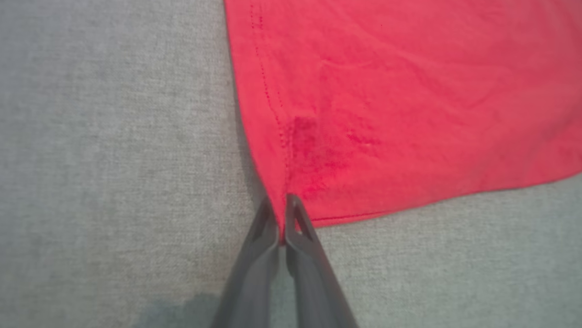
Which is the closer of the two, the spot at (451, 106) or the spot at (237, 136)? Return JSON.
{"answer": "spot at (237, 136)"}
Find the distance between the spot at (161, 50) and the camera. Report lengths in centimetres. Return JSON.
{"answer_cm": 11.7}
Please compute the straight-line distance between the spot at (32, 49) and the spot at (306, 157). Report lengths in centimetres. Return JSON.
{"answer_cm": 12.3}
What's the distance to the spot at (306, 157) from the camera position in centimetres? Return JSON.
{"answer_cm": 11.2}
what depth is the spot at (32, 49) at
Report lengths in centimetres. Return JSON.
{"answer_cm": 10.2}
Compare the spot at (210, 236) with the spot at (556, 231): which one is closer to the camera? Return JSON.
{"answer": "spot at (210, 236)"}
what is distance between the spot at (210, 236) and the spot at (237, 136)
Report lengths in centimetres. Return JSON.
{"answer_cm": 4.3}
